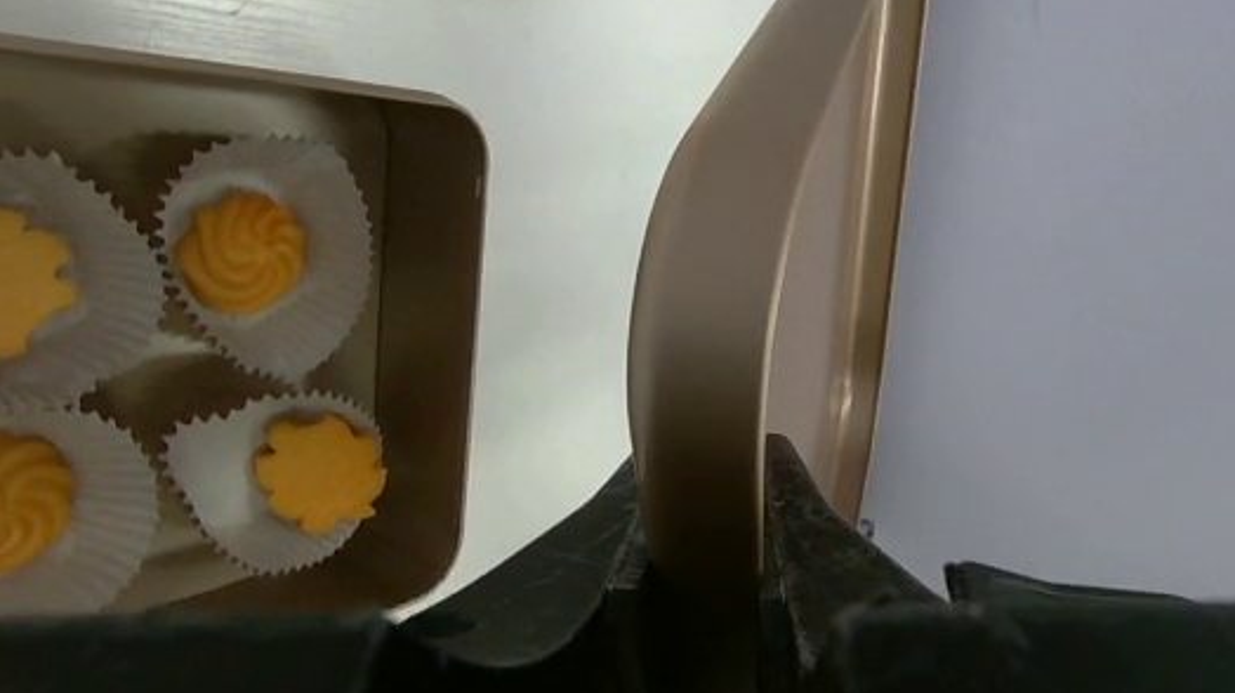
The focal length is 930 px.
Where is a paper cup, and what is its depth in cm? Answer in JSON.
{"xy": [281, 342], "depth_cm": 31.2}
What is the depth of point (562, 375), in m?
0.47
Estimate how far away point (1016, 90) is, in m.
0.75
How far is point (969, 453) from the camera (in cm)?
82.0
